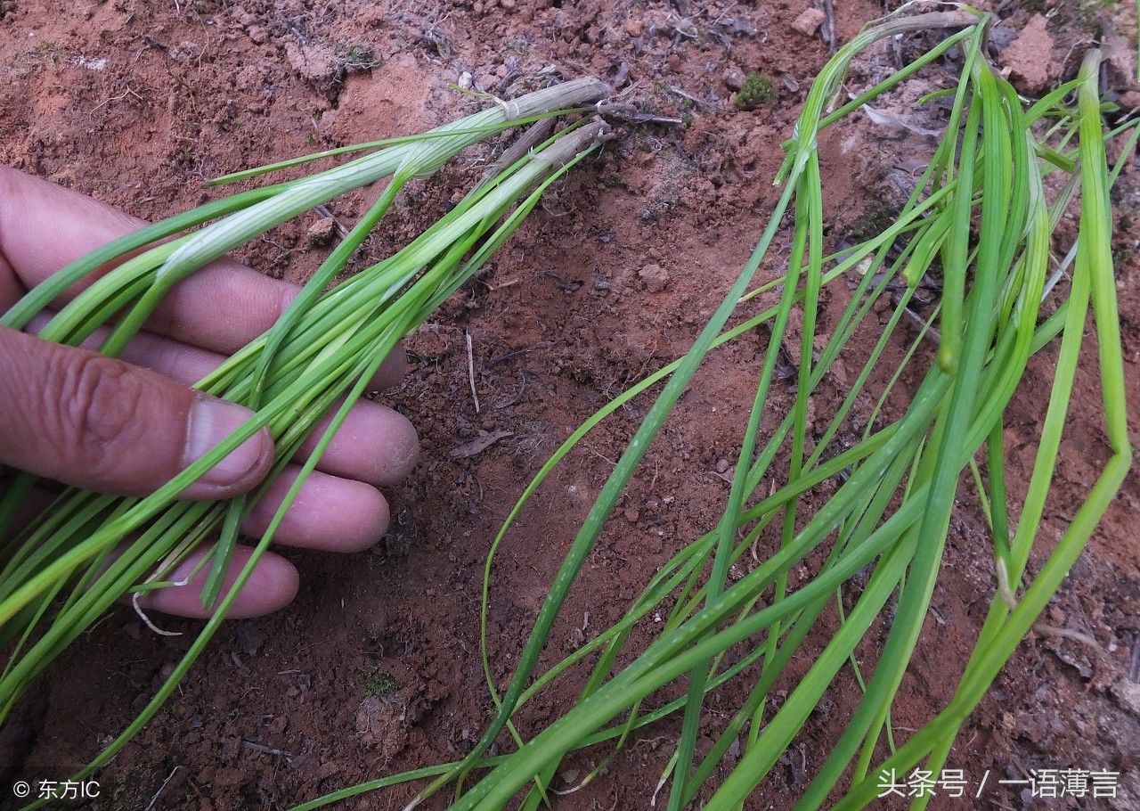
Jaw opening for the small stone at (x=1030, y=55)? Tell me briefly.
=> I'd say 13 mm.
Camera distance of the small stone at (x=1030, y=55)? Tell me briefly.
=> I'd say 202 mm.
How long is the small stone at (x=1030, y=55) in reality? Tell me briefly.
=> Maybe 20 mm.
